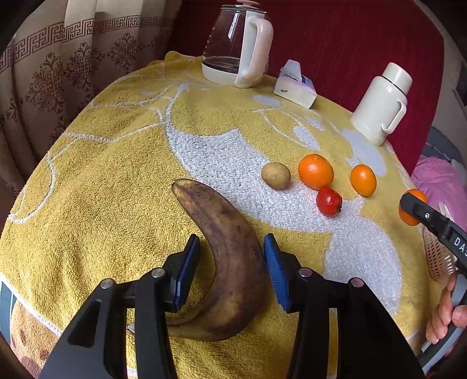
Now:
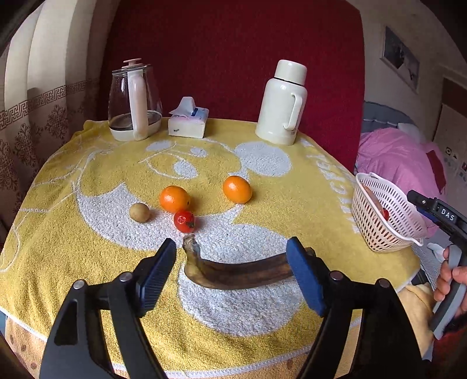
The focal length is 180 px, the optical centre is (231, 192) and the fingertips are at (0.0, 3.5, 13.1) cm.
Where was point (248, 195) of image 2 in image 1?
[372, 190]
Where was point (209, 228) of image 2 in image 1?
[344, 215]
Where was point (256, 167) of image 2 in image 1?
[363, 159]
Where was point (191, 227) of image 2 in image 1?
[337, 211]
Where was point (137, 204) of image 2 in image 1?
[278, 164]
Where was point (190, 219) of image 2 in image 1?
[340, 201]
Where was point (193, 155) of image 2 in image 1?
[311, 124]
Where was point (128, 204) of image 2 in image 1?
[250, 158]
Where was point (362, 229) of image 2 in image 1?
[430, 253]
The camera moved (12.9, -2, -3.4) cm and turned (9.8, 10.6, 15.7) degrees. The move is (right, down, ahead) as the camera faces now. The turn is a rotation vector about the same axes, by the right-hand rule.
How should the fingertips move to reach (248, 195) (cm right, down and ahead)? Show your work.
Same point in image 1: (372, 190)
Lens distortion: too large to triangulate
Depth ≈ 25.9 cm
Right of the camera = (x − centre x) × depth / focal length = (248 − 231) × 25.9 / 180 = 2.4 cm
Down from the camera = (y − centre y) × depth / focal length = (195 − 192) × 25.9 / 180 = 0.4 cm
From the fingertips = (right, down, depth) − fingertips = (2.4, 0.4, 25.9) − (0.0, 3.5, 13.1) = (2.4, -3.1, 12.8) cm
Between the fingers? no
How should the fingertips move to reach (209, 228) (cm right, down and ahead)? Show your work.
Same point in image 1: (344, 215)
Lens distortion: too large to triangulate
Depth ≈ 22.6 cm
Right of the camera = (x − centre x) × depth / focal length = (209 − 231) × 22.6 / 180 = -2.8 cm
Down from the camera = (y − centre y) × depth / focal length = (228 − 192) × 22.6 / 180 = 4.5 cm
From the fingertips = (right, down, depth) − fingertips = (-2.8, 4.5, 22.6) − (0.0, 3.5, 13.1) = (-2.8, 1.0, 9.5) cm
Between the fingers? no
